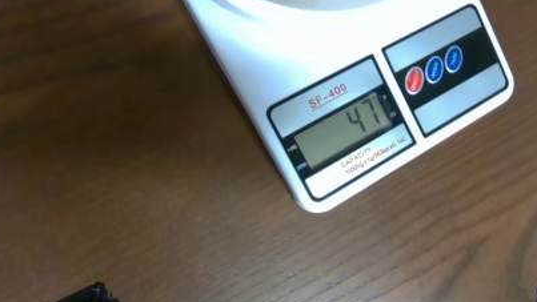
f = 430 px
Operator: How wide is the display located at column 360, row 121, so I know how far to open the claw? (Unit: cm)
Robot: about 2.0 centimetres
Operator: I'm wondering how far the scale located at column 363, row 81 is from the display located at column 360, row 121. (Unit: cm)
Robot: about 2.2 centimetres
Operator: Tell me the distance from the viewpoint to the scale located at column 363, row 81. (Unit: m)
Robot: about 0.232 metres
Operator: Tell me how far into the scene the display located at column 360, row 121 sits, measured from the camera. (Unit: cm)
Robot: about 23.1 centimetres
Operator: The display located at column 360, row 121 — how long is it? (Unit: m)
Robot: about 0.051 metres
